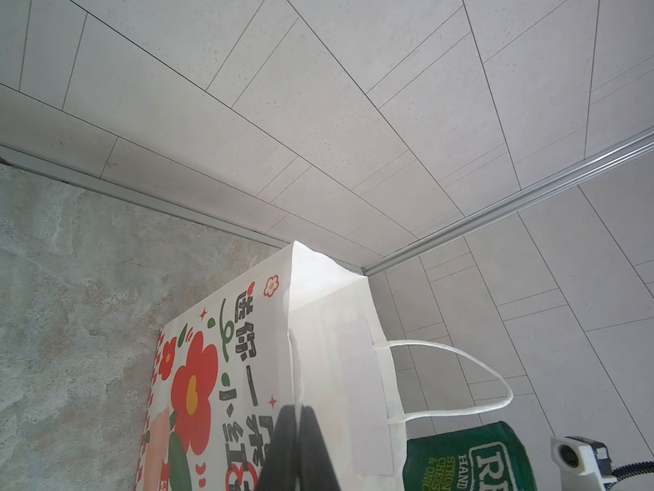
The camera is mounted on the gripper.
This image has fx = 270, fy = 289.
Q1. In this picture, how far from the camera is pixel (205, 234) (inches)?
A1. 19 in

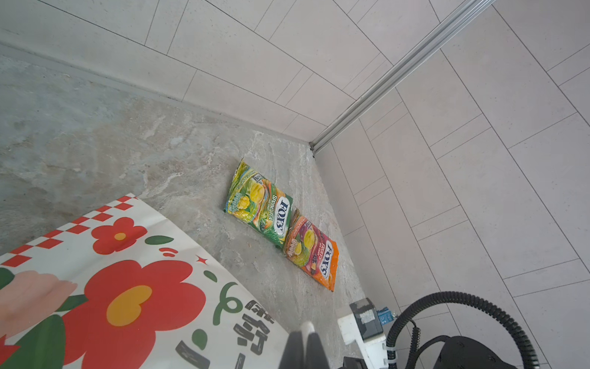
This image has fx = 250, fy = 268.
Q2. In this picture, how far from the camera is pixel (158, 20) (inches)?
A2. 17 in

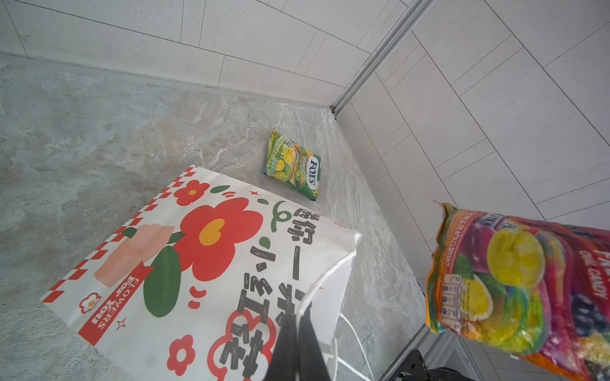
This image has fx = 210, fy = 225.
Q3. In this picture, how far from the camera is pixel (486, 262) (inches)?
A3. 7 in

